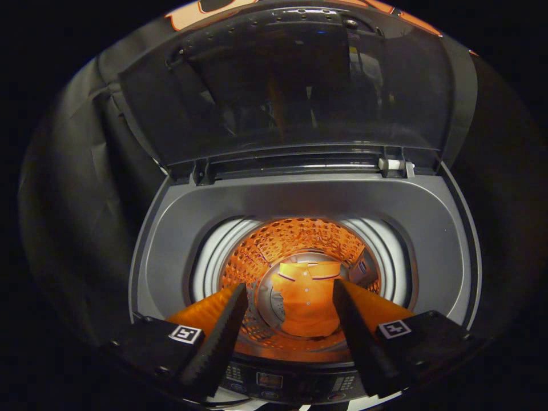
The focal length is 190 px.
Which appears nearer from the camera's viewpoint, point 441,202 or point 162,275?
point 441,202

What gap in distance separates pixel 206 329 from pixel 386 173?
21.2 cm

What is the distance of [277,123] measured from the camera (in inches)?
6.85

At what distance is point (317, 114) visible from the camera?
15.7 centimetres

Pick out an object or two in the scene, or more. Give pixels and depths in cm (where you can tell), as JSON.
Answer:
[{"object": "perforated steel drum", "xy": [294, 237]}, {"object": "top-loading washing machine", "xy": [306, 200], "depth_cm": 21.5}, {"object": "control panel", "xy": [283, 383]}, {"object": "orange polo shirt", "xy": [309, 303]}]

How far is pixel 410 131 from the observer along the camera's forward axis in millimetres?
138

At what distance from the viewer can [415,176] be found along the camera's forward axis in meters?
0.154

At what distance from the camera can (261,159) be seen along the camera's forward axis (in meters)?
0.213

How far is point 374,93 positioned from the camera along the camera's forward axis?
12.1cm

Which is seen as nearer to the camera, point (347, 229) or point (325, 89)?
point (325, 89)

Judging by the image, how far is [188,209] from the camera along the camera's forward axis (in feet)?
0.737

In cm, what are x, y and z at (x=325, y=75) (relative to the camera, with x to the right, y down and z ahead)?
(4.1, -13.2, 12.0)

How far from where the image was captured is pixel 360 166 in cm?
18.4

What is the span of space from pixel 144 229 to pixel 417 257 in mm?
314

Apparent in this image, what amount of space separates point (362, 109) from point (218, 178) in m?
0.188

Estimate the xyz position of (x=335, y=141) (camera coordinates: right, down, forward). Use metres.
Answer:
(0.063, -0.077, 0.177)

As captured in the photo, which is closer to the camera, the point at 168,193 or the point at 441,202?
the point at 441,202

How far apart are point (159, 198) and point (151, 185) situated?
1.719 ft
